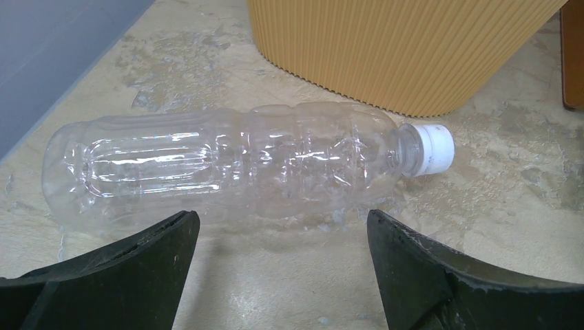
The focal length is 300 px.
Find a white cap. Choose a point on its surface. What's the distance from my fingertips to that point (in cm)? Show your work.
Where the fingertips would meet: pixel (281, 216), depth: about 14.8 cm
White cap: pixel (435, 149), depth: about 16.5 cm
Ahead = object depth - fingertip depth = 16.5 - 14.8 = 1.7 cm
Right of the fingertips: about 8.5 cm
Down from the fingertips: about -3.4 cm
Distance = sqrt(ahead^2 + right^2 + down^2) = sqrt(1.7^2 + 8.5^2 + (-3.4)^2) = 9.3 cm
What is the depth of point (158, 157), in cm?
14.2
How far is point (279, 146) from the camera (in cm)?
15.0
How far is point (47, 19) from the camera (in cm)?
23.5
